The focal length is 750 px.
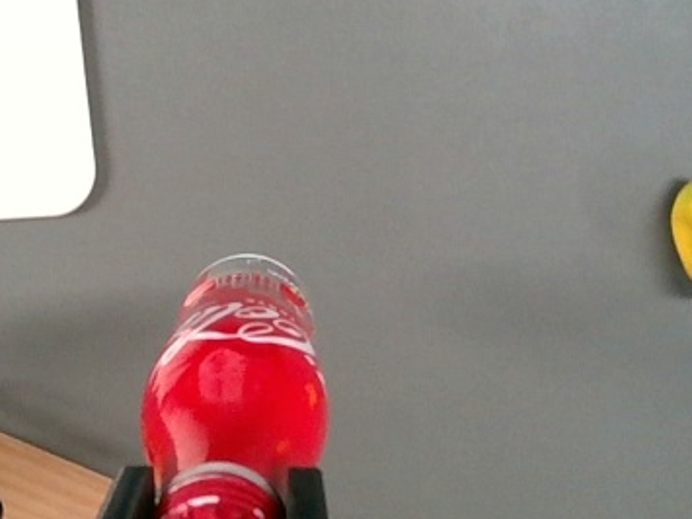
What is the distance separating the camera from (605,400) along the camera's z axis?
60.7 cm

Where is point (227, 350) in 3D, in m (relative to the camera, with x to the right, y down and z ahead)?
(-0.032, 0.025, 0.202)

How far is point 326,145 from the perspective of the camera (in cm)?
54.3

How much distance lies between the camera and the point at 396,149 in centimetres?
54.9

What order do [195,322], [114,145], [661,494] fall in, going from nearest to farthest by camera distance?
[195,322], [114,145], [661,494]

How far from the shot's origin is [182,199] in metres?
0.54

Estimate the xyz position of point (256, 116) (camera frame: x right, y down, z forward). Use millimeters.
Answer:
(-65, -103, 535)

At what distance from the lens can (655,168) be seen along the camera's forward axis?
0.57 metres

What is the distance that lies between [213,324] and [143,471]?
0.07 meters

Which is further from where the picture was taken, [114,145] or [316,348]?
[316,348]

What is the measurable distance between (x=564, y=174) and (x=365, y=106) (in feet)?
0.50

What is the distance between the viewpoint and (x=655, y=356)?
602 mm

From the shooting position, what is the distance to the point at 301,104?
535mm

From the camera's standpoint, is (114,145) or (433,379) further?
(433,379)

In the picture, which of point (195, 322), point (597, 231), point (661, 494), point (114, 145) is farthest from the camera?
point (661, 494)

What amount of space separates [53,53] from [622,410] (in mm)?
505

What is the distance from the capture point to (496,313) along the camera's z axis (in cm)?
58.3

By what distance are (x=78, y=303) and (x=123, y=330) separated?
4.0cm

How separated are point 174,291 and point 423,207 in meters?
0.20

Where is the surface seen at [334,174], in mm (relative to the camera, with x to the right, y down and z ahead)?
(-10, -62, 549)

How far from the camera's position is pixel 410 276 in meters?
0.57

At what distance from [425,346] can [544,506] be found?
0.554 feet

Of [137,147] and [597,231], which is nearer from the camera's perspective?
[137,147]
